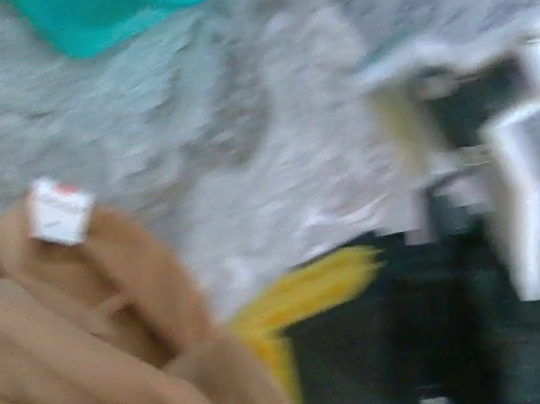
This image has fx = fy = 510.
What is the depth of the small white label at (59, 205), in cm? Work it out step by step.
Physical size ~ 2.9 cm
Edges: (51, 242), (65, 185)
Size in pixels = sqrt((65 - 51)**2 + (242 - 185)**2) = 59 px
Distance = focal length * physical size / size in pixels = 510 * 2.9 / 59 = 25.1 cm
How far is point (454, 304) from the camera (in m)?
0.15
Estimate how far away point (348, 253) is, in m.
0.18
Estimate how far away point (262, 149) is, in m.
0.35
